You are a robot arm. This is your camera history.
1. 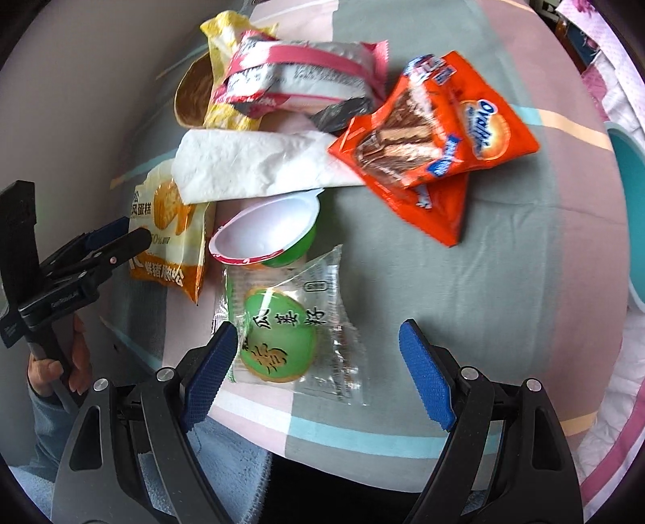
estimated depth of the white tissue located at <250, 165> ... 14.6 centimetres.
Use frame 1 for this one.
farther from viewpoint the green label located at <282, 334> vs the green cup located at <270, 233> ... The green cup.
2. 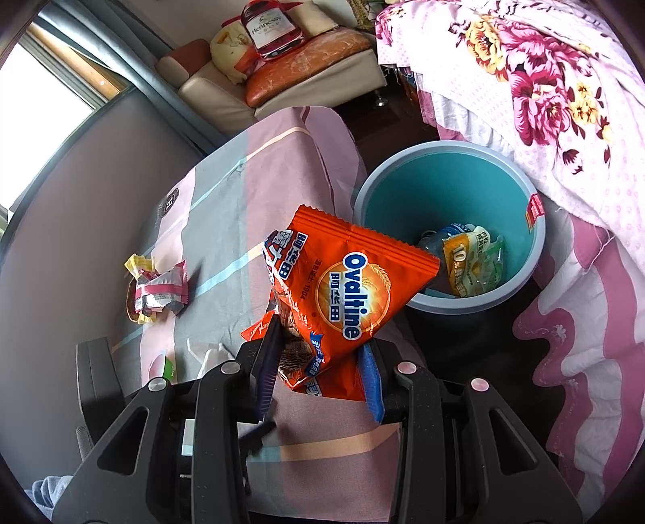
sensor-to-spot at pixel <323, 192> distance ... 28.7 centimetres.
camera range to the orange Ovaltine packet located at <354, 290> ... 9.7 centimetres.
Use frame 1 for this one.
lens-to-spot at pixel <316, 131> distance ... 14.7 centimetres.
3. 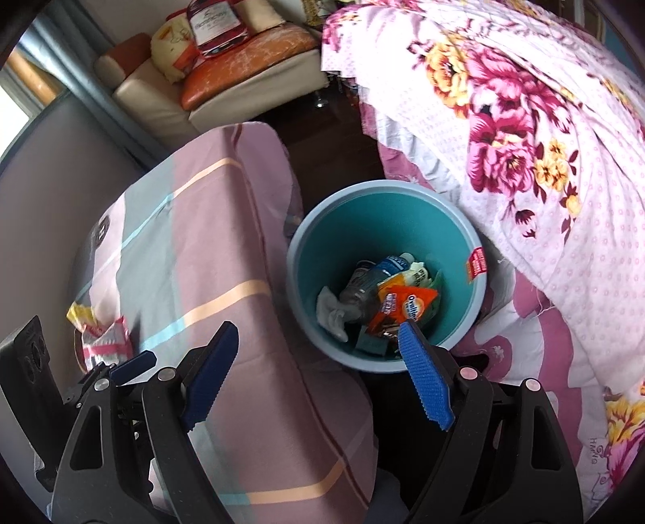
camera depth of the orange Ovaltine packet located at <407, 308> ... 30.7 centimetres.
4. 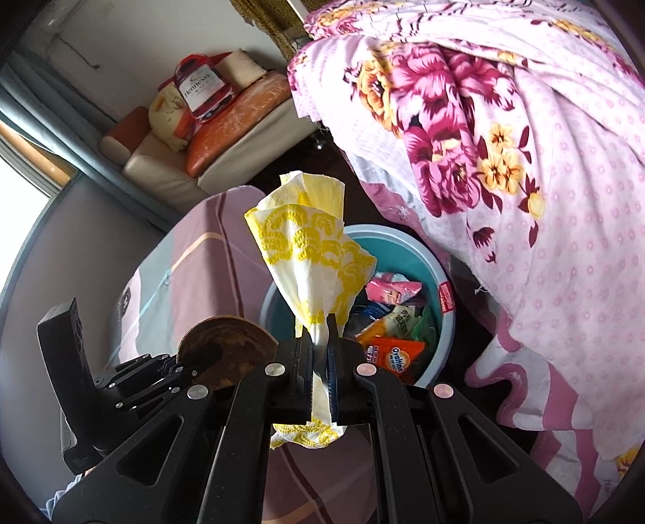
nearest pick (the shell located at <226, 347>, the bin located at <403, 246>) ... The shell.
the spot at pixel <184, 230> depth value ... 44.6 centimetres.
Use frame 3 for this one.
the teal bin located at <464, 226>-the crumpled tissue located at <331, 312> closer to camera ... The teal bin.
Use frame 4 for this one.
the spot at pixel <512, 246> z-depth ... 13.5 centimetres.
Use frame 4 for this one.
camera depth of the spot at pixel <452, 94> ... 14.8 centimetres.
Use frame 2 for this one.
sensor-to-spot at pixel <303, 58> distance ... 86.0 centimetres.
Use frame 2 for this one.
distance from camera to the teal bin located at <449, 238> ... 31.1 centimetres.
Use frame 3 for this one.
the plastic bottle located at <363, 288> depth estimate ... 36.9 centimetres.
